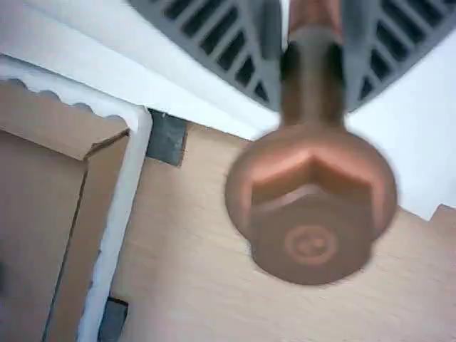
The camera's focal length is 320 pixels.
Estimate the distance from the camera to pixel (x=340, y=291). Use cm.
about 24.9 cm
